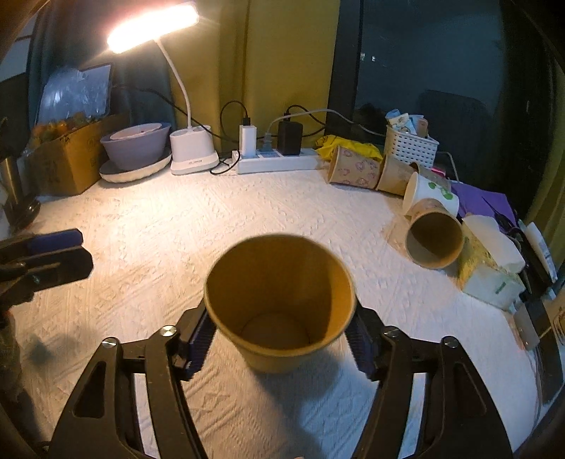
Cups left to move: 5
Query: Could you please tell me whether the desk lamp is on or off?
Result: The desk lamp is on.
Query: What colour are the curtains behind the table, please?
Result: The curtain in the middle is a mustard yellow, and there is a dark one to its left.
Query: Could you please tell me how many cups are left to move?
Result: 5 cups
Query: depth of the spot at pixel <154, 321>
In cm, please.
Result: 15.1 cm
Query: Say the depth of the spot at pixel <431, 205>. In cm, please.
Result: 21.5 cm
Query: From this vantage point, how far off is the spot at pixel <224, 299> (cm)?
Result: 10.9 cm
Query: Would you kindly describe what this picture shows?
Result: A robot gripper is at a pale tabletop with a cup between its fingers, while a lamp, a bowl, a power strip, more cups and other household items sit around the edges.
